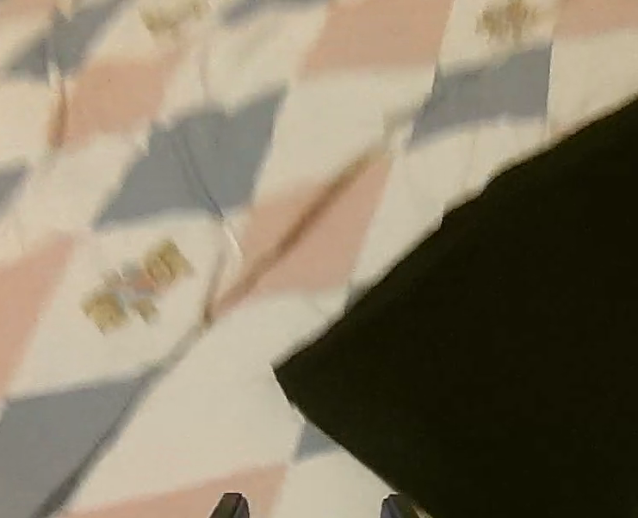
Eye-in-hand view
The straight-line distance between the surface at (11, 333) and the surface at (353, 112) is 33.4cm.
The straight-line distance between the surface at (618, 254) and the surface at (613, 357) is 8.0cm.
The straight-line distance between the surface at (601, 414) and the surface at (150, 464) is 27.6cm.
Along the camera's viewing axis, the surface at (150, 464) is 36.9cm out.
